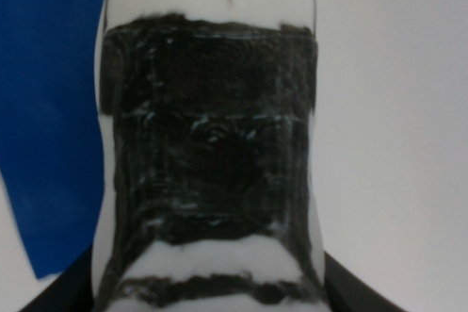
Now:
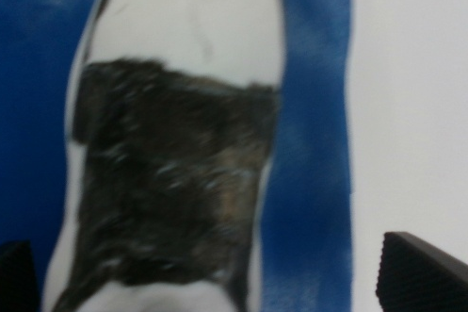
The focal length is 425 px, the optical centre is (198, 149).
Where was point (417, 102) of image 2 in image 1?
out of view
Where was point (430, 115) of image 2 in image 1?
out of view
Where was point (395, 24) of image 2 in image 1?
out of view
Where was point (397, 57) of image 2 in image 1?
out of view
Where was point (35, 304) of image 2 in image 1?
on the gripper
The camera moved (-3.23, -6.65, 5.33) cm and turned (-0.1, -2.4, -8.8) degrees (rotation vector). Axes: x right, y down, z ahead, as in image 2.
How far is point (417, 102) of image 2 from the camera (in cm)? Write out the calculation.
In image 1: out of view, so can't triangulate
Depth ≈ 13.7 cm
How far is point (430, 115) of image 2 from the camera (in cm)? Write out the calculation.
In image 1: out of view, so can't triangulate
Depth ≈ 13.8 cm
